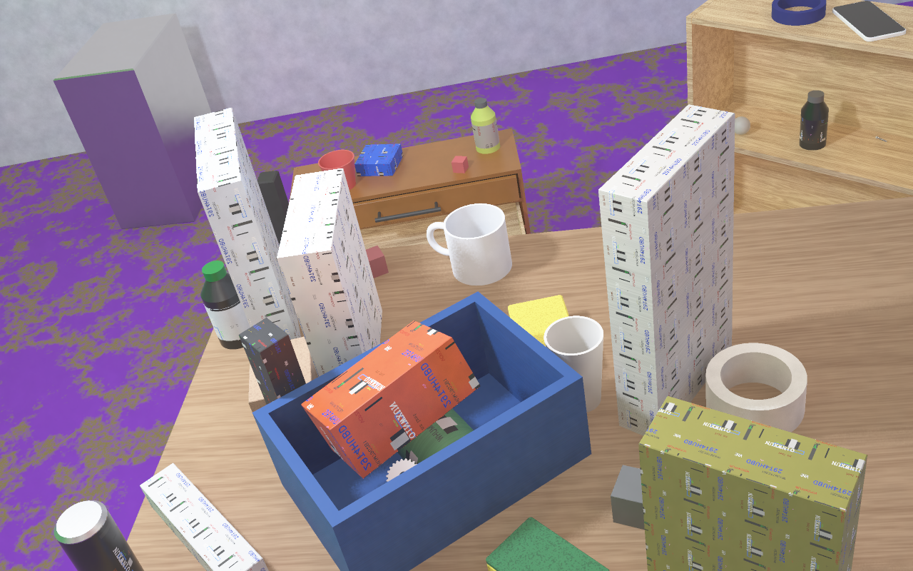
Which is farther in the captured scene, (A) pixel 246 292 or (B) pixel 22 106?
(B) pixel 22 106

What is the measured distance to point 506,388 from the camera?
1174 mm

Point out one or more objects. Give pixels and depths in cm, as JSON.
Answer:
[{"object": "block", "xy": [376, 261], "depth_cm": 139.4}]

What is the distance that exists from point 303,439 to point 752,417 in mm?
496

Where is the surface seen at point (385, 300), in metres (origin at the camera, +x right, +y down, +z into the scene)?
(-0.101, 0.021, 1.361)

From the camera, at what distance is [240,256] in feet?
3.826

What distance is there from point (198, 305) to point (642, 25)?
1938 mm

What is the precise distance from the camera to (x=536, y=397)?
38.93 inches

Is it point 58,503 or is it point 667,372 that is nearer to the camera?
point 667,372

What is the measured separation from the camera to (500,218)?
135.6 cm

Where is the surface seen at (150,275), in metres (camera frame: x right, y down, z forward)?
(-0.949, -0.030, 2.956)

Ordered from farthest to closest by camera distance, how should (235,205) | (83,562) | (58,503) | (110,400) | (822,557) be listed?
(110,400) → (58,503) → (235,205) → (83,562) → (822,557)

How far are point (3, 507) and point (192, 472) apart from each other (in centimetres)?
138.1

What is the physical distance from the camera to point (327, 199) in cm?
114.6

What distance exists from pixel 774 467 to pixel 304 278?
1.833 feet

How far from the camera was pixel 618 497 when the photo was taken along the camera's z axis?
38.07 inches

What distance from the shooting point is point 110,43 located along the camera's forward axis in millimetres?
3036

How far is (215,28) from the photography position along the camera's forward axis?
3.470m
